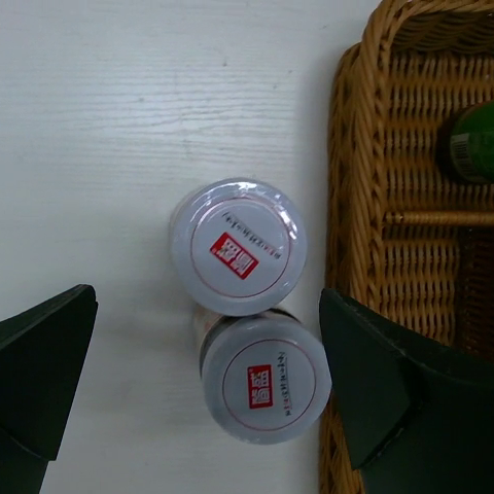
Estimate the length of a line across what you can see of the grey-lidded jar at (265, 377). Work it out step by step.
True size ≈ 6.1 cm
Edge pixels: (257, 313), (274, 443)
Apparent size = √((274 − 257)² + (443 − 313)²) = 131 px
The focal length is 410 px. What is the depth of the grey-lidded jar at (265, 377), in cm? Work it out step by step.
Depth = focal length × true size / apparent size = 410 × 6.1 / 131 = 19.1 cm
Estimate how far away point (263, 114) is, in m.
0.27
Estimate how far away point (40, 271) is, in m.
0.26
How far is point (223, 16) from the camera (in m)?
0.26
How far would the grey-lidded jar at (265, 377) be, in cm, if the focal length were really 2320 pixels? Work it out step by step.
Depth = focal length × true size / apparent size = 2320 × 6.1 / 131 = 108.0 cm
